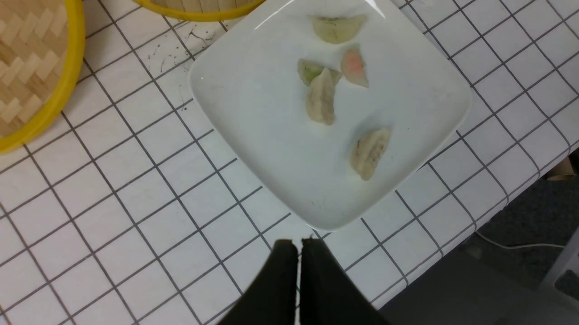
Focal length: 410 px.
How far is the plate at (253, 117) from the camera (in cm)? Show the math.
True span ≈ 23.6 cm
Edge pixels: (248, 167), (411, 21)
Span in pixels = √((411 - 248)² + (167 - 21)²) = 219 px
Distance = focal length · true span / span in pixels = 410 · 23.6 / 219 = 44.2 cm
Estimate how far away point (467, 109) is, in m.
0.421
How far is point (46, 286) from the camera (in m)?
0.389
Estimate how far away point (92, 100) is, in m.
0.422
